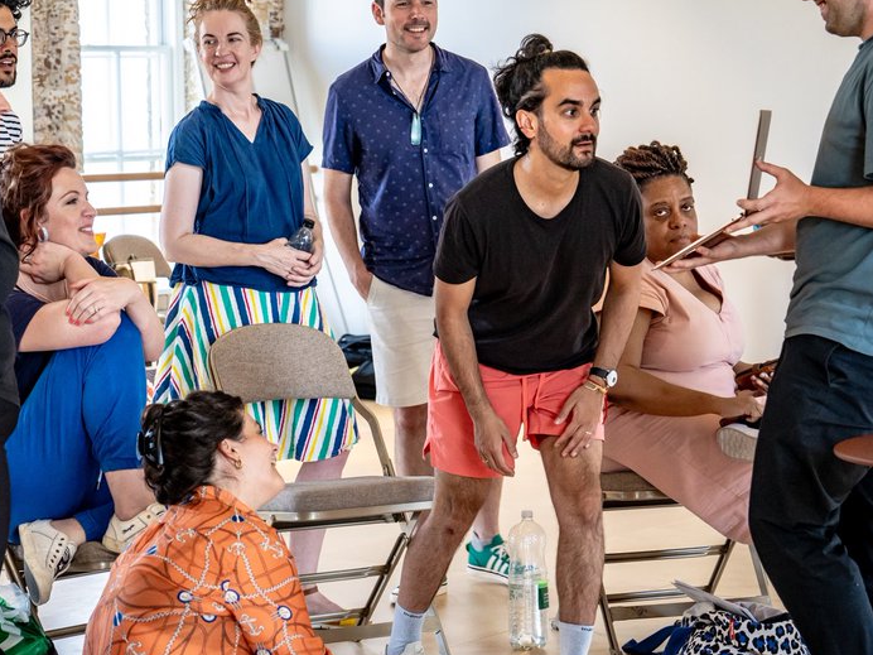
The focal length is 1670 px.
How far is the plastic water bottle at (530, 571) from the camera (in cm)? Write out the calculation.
Endpoints: (526, 509), (529, 650)
True size ≈ 37.9 cm
Size in the image = sqrt((529 - 526)^2 + (650 - 509)^2) = 141 px
Depth = focal length * true size / size in the image = 1670 * 37.9 / 141 = 448.9 cm
